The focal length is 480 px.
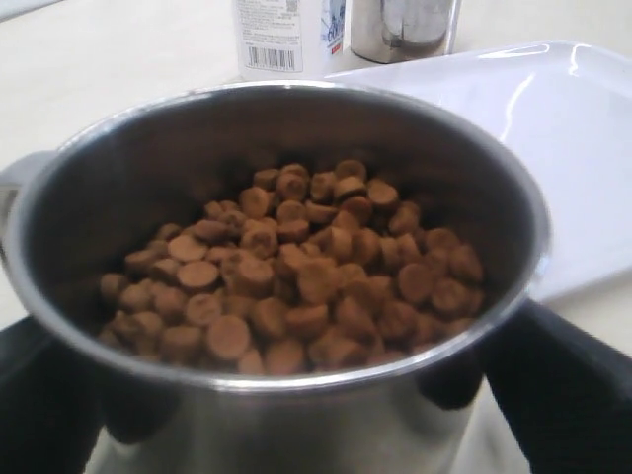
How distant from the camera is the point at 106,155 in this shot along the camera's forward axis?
0.12m

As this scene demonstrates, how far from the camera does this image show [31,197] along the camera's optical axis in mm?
100

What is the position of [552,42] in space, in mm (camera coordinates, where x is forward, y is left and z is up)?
(340, -165, 119)

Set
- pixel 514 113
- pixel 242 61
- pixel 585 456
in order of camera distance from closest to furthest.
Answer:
1. pixel 585 456
2. pixel 514 113
3. pixel 242 61

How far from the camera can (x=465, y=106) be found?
0.920ft

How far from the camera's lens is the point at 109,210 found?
0.397ft

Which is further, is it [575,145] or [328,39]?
[328,39]

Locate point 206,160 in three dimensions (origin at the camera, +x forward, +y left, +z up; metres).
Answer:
(0.138, 0.030, 0.015)

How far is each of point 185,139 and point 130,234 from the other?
0.096ft

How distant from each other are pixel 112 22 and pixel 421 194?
391 mm

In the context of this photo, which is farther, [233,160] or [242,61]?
[242,61]

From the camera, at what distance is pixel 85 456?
10.2 cm

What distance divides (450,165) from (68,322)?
9.3 cm

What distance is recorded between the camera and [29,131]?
0.27 meters

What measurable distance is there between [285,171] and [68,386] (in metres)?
0.08

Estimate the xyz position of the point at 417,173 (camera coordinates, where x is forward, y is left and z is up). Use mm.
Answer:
(135, -29, 11)

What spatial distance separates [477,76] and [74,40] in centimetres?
30.6

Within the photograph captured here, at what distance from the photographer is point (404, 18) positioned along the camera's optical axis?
31.7cm

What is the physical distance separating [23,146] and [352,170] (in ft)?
0.64

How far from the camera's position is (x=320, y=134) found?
14.3 cm

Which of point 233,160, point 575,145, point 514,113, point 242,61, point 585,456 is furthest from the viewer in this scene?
point 242,61

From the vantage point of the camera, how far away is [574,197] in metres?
0.21
